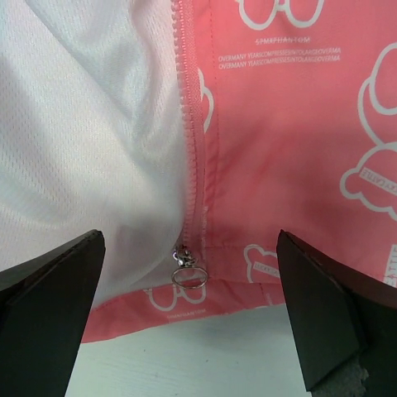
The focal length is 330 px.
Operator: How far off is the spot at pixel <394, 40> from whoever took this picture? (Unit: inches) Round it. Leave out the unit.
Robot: 5
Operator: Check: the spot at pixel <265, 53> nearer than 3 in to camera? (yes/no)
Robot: No.
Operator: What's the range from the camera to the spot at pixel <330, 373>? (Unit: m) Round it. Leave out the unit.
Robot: 0.09
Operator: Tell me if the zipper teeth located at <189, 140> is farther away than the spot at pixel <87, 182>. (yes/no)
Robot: No.
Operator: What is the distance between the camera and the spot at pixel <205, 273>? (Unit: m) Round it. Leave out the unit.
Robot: 0.18
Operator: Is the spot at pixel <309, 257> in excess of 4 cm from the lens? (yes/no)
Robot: Yes.
